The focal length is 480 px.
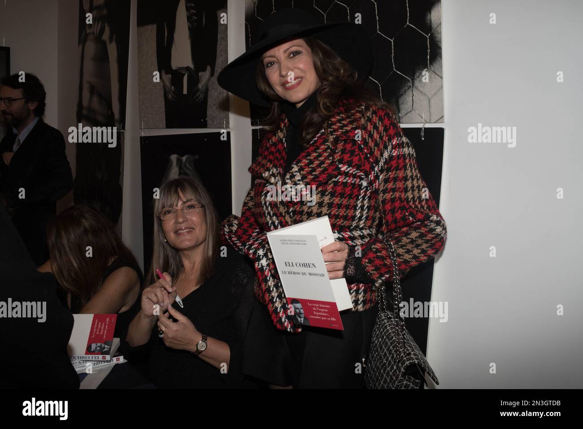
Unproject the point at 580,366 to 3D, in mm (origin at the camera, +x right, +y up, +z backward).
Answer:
(1078, -569, -1781)

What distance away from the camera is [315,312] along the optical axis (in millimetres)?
1362

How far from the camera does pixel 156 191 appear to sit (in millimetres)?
2941

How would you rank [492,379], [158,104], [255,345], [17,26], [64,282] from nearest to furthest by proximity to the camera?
[255,345], [492,379], [64,282], [158,104], [17,26]

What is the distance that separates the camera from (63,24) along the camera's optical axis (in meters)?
3.75

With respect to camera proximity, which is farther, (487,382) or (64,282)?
(64,282)

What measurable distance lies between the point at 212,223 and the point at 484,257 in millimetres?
1157

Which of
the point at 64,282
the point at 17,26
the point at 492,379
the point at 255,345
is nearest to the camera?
the point at 255,345

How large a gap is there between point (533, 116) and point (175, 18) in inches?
81.2

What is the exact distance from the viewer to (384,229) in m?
1.52

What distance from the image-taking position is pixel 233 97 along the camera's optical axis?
2633mm

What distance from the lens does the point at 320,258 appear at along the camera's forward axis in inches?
50.1

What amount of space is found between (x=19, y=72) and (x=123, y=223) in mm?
1489

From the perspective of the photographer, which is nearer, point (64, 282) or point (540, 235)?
point (540, 235)

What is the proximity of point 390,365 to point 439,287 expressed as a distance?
2.42ft

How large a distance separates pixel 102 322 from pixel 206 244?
1.77ft

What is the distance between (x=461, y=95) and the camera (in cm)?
197

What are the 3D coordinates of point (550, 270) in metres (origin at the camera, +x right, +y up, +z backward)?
(0.99, -0.21, -1.83)

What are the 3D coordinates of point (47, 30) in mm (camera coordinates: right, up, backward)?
(-1909, 1438, -3734)

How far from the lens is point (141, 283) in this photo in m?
2.44

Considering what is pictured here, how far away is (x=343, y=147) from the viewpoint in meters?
1.52

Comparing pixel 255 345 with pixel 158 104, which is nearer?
pixel 255 345

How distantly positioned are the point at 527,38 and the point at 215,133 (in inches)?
63.4
